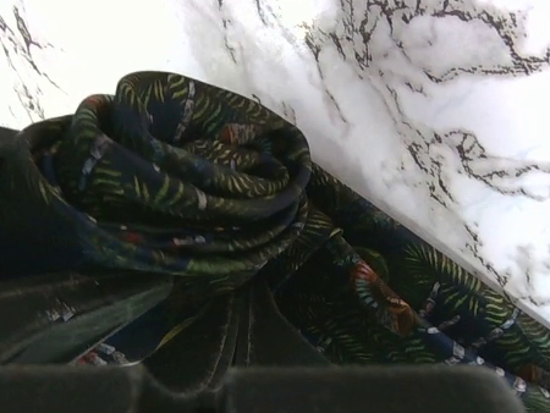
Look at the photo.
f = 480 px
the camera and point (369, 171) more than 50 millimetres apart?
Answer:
Yes
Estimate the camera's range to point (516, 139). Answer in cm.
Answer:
Approx. 10.9 centimetres
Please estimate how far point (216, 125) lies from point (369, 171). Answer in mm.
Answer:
Approx. 45 millimetres
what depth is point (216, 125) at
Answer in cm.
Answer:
Approx. 10.4 centimetres
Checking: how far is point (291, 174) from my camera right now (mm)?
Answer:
Approx. 109 millimetres
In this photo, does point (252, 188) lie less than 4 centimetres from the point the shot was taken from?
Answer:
No
